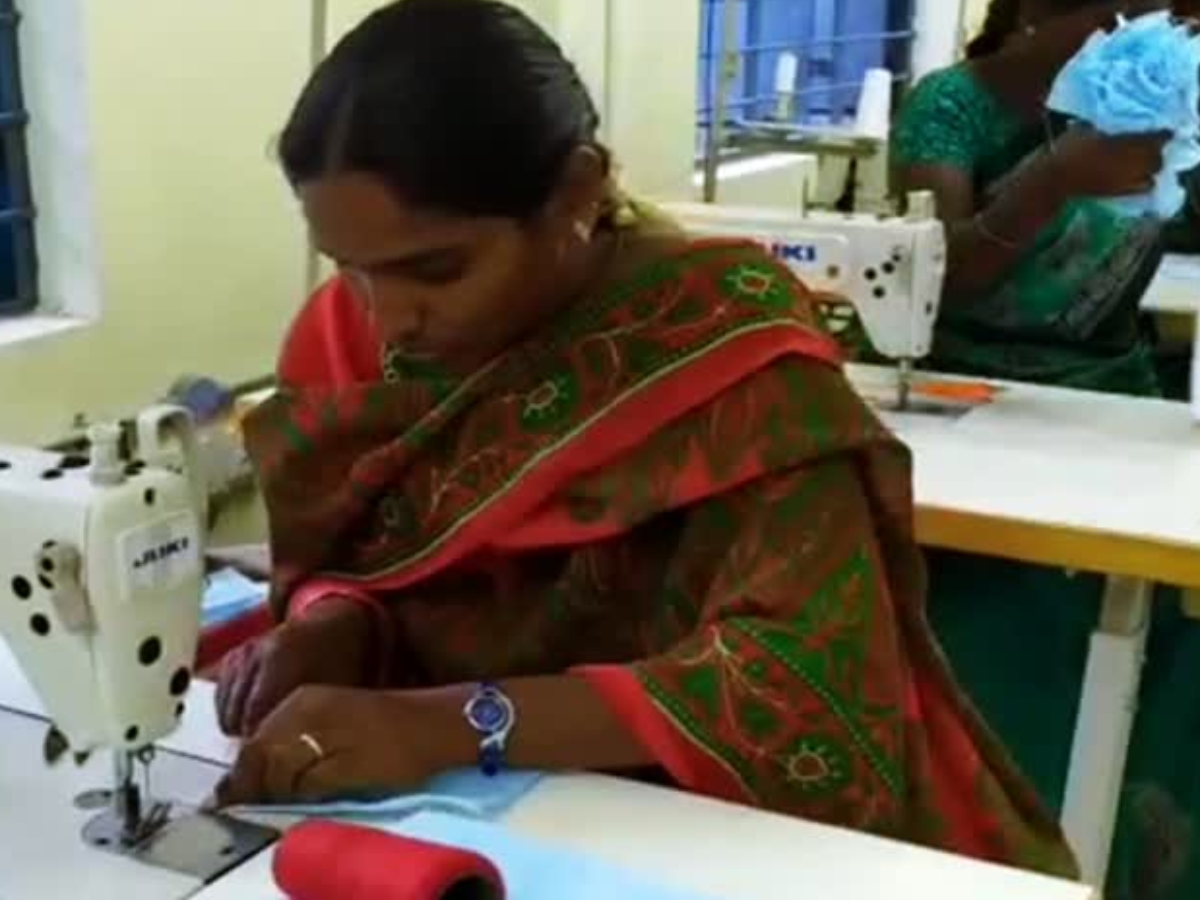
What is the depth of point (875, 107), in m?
3.287
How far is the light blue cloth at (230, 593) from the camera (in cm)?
152.3
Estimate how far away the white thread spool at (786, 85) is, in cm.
340.0
